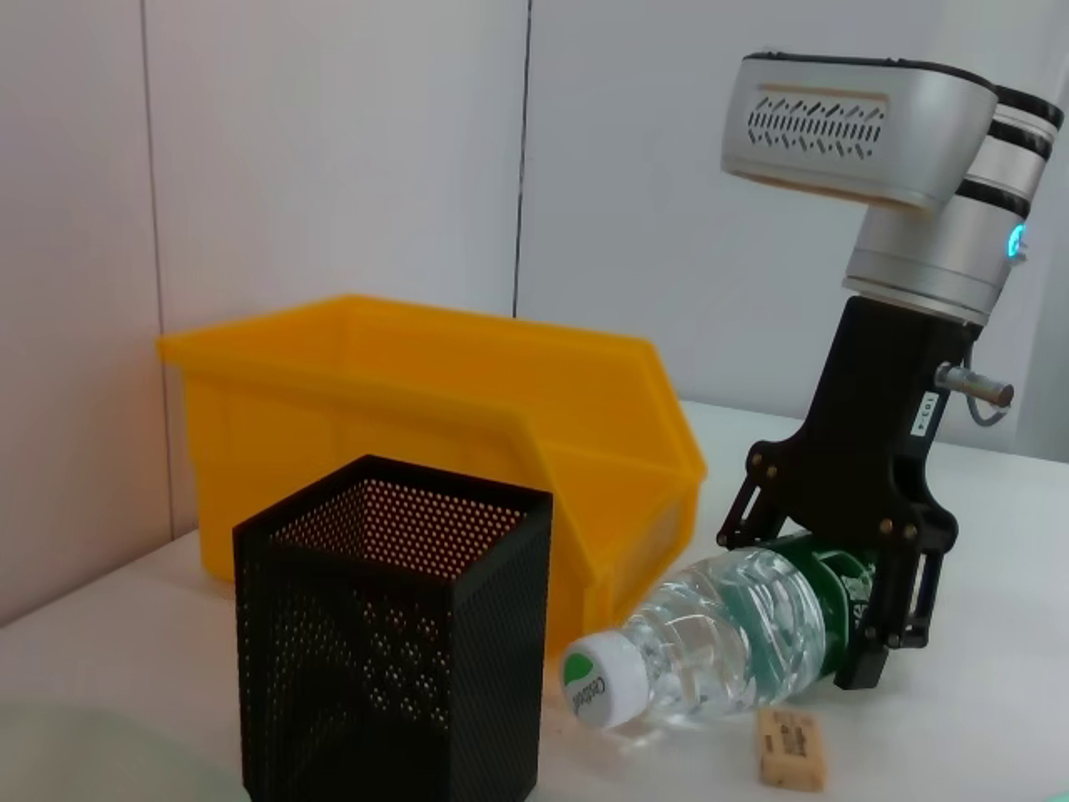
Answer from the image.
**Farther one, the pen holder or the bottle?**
The bottle

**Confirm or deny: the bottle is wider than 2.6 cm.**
Yes

